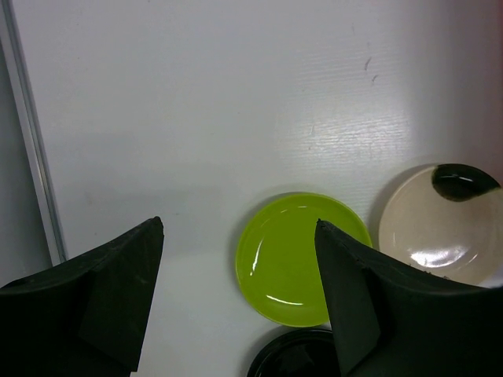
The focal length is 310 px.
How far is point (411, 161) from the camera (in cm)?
33.5
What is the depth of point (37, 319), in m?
0.061
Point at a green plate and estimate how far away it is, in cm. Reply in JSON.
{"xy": [277, 265], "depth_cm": 34.3}
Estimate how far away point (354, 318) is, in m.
0.095
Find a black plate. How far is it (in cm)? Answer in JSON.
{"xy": [301, 353], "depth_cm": 35.4}
